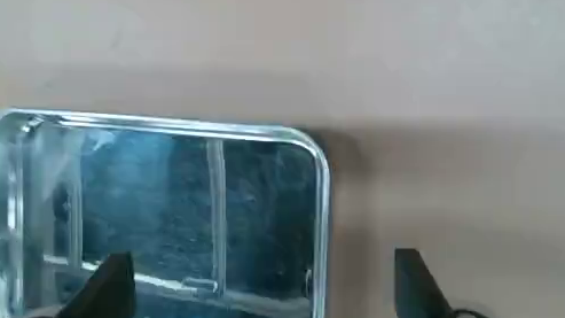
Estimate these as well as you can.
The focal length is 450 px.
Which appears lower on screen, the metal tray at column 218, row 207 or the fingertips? The fingertips.
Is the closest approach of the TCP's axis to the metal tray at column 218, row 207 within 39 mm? No.
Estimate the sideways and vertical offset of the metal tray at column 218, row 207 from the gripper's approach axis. 41 mm left, then 34 mm down.
